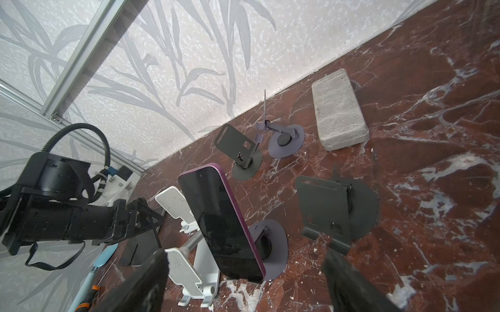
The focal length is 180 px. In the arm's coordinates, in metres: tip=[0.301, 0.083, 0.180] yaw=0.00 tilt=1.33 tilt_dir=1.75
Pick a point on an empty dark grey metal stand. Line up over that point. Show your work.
Empty dark grey metal stand: at (324, 211)
Going straight down, the gripper lands at: (337, 306)
Error right in the picture ≈ 0.026 m (measured parallel to the ground, though from here the point appears left of the landing spot)
Error up in the picture ≈ 0.075 m
Picture right, in the arm's axes = (cos(yaw), sin(yaw)) = (cos(0.00), sin(0.00)) = (1.000, 0.000)
Picture up, in the arm's axes = (-sin(yaw), cos(yaw)) = (0.000, 1.000)
Move = error right × picture right + error up × picture up = 0.026 × (1.000, 0.000) + 0.075 × (0.000, 1.000) = (0.026, 0.075) m
Goal = tip + move = (0.301, 0.083) + (0.026, 0.075) = (0.327, 0.158) m
Distance to move = √(0.026² + 0.075²) = 0.079 m
Lined up already (within 0.02 m)? 0.079 ≥ 0.02, so no
